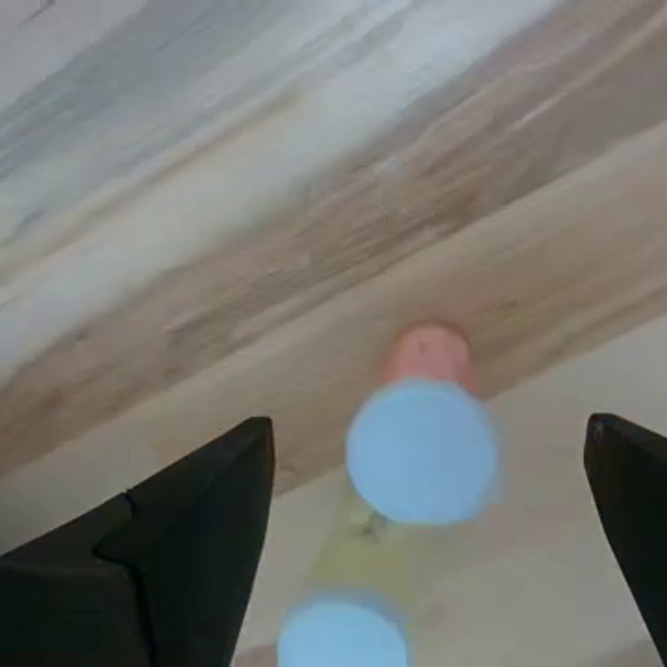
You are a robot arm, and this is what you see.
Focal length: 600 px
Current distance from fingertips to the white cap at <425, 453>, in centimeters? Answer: 0.6
